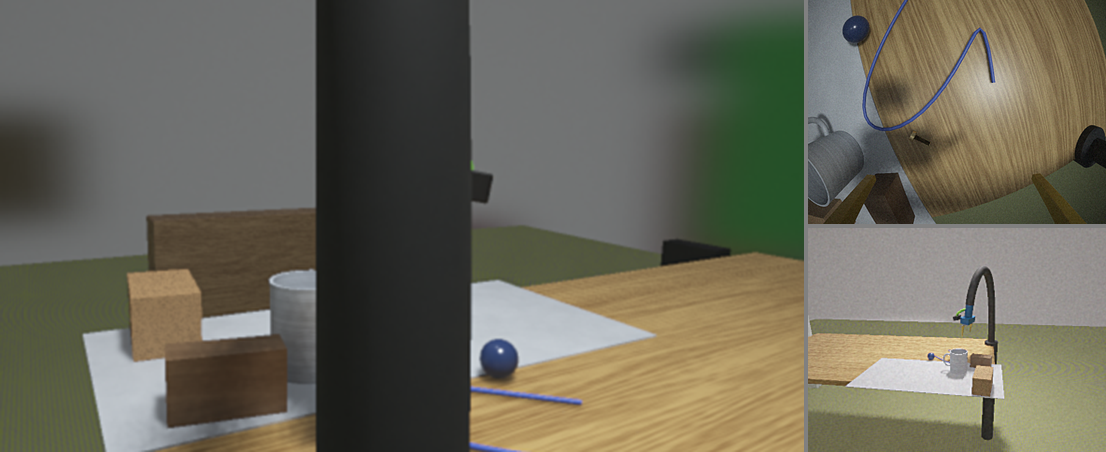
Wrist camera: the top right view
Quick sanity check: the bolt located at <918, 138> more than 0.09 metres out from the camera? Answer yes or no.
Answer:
yes
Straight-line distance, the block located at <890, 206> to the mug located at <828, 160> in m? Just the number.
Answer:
0.104
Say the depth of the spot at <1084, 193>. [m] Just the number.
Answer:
1.198
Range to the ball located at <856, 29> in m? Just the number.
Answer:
0.150
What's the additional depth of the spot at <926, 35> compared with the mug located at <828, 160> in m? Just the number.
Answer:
0.059
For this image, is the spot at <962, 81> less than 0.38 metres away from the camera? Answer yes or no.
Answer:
yes
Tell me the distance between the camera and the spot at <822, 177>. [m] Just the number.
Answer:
0.114
